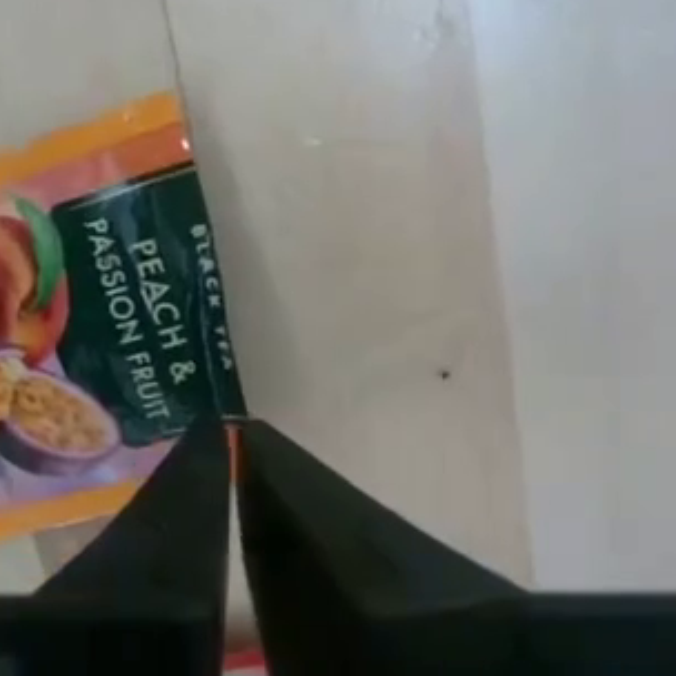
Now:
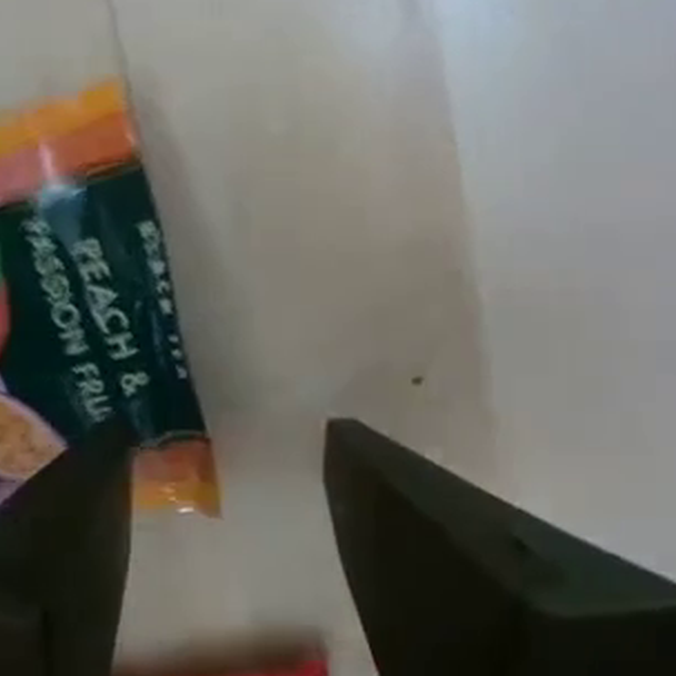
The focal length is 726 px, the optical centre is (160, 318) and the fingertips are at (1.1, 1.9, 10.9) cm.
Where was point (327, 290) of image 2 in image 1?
[362, 290]
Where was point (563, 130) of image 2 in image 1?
[585, 143]
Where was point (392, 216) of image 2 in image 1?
[424, 224]
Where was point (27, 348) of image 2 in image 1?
[85, 336]
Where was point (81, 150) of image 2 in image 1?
[140, 156]
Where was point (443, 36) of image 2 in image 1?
[478, 54]
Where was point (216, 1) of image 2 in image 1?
[267, 24]
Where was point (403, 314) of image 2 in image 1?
[431, 314]
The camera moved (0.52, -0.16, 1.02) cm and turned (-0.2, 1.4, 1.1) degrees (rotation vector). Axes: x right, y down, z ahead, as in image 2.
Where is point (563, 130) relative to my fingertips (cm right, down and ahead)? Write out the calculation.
In image 1: (585, 143)
Lens distortion: small
Corrected for the turn = (585, 143) rotated by (0.2, -1.4, -1.1) degrees = (558, 135)
Disparity in x = 558 − 563 = -5 px, too small to triangulate
Depth ≈ 10.1 cm
Right of the camera = (x − centre x) × depth / focal length = (563 − 160) × 10.1 / 726 = 5.6 cm
Down from the camera = (y − centre y) × depth / focal length = (130 − 318) × 10.1 / 726 = -2.6 cm
From the fingertips = (right, down, depth) − fingertips = (5.6, -2.6, 10.1) − (1.1, 1.9, 10.9) = (4.5, -4.5, -0.8) cm
Would the fingertips close on that exact spot? no
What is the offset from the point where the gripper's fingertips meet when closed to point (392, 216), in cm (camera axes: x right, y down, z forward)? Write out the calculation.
In image 1: (424, 224)
Lens distortion: small, but there's too little parallax to triangulate reliably
Depth ≈ 10.6 cm
Right of the camera = (x − centre x) × depth / focal length = (392 − 160) × 10.6 / 726 = 3.4 cm
Down from the camera = (y − centre y) × depth / focal length = (216 − 318) × 10.6 / 726 = -1.5 cm
From the fingertips = (right, down, depth) − fingertips = (3.4, -1.5, 10.6) − (1.1, 1.9, 10.9) = (2.3, -3.4, -0.3) cm
Would the fingertips close on that exact spot? no
